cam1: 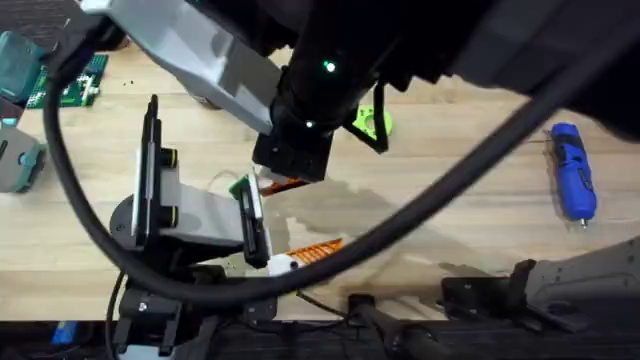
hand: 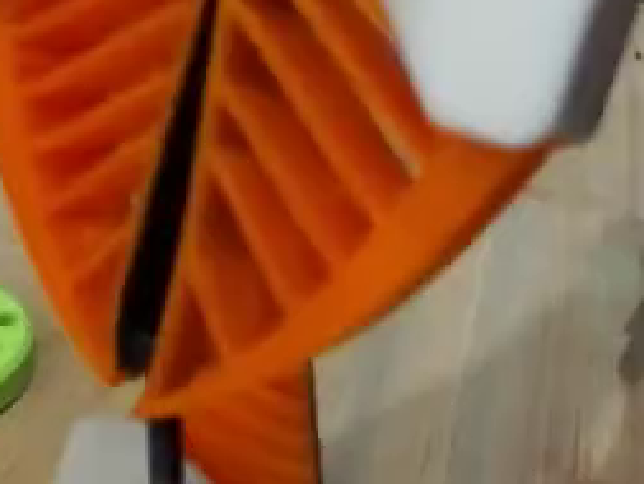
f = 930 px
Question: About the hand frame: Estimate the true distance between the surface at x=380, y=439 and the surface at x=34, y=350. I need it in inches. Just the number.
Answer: 6.3

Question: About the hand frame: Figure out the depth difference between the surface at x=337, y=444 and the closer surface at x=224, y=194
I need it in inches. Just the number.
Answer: 9.9

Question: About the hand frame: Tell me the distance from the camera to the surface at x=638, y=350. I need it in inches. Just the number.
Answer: 18.0

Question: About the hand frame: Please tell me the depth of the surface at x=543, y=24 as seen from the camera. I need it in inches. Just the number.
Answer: 4.0

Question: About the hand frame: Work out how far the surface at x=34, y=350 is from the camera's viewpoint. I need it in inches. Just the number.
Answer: 16.2

